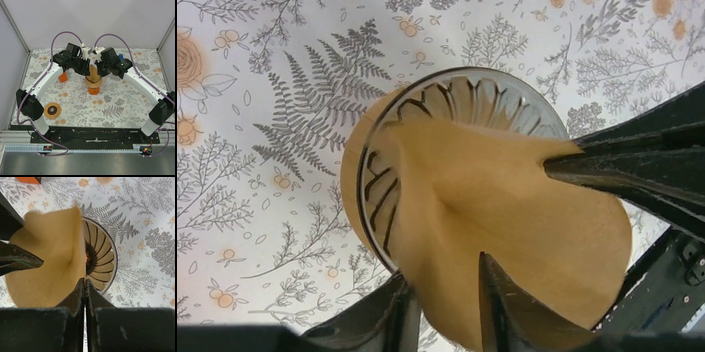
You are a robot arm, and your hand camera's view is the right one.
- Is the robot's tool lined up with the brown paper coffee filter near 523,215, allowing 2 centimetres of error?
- no
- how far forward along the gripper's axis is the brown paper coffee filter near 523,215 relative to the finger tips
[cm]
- 2.8 centimetres
